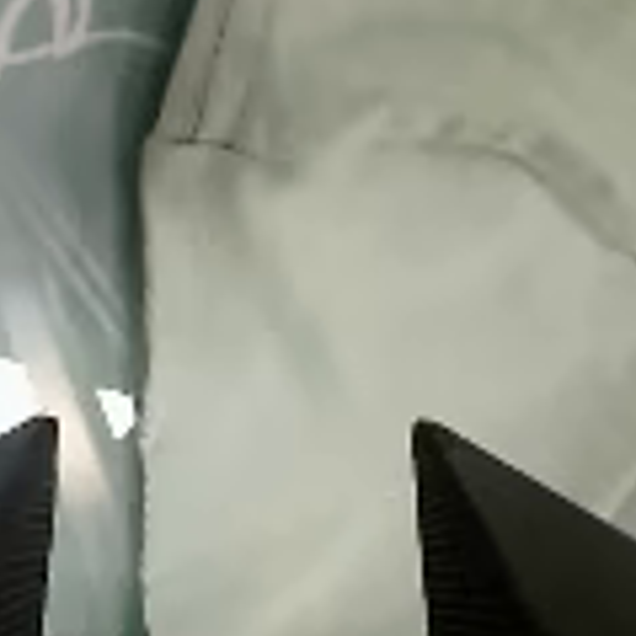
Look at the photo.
depth at pixel (350, 301) = 23.7 cm
distance between pixel (350, 301) and pixel (24, 264) = 6.9 cm
pixel (505, 301) distance from viewpoint = 26.7 cm
pixel (168, 184) camera range = 19.3 cm
